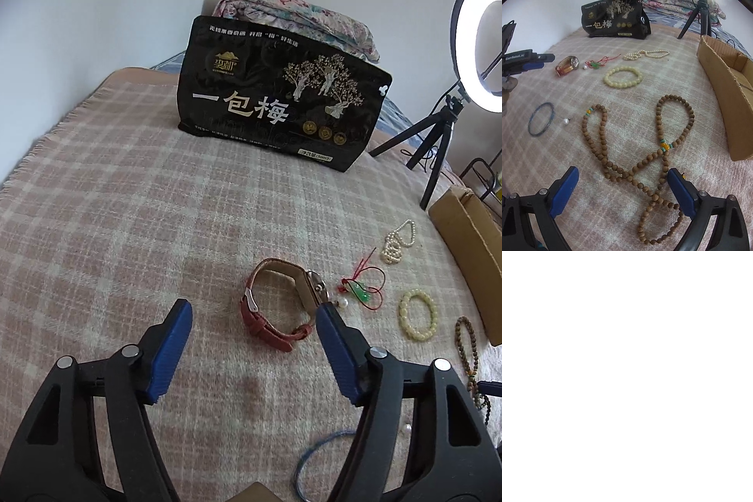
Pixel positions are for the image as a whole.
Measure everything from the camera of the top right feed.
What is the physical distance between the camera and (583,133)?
0.15 m

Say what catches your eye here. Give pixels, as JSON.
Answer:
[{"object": "long wooden bead necklace", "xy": [650, 157]}]

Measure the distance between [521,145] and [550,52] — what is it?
0.42 metres

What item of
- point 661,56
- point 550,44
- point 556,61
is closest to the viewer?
point 661,56

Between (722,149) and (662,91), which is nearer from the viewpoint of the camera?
(722,149)

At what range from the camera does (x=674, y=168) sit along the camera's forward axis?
0.11 metres

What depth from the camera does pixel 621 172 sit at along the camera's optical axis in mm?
118

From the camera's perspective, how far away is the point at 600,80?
196 millimetres

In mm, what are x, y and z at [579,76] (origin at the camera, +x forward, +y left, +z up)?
(213, 96, 101)

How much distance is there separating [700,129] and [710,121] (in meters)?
0.02

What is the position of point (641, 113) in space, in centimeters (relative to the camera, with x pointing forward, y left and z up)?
(15.3, -1.9, 1.6)

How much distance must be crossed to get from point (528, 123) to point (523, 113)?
1.87 inches

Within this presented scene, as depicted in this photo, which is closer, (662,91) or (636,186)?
(636,186)

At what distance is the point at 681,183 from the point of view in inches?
3.16

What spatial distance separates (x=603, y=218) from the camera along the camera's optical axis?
9.7cm

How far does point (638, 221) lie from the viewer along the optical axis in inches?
3.65

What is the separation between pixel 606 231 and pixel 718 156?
0.16m

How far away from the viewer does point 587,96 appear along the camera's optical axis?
181mm
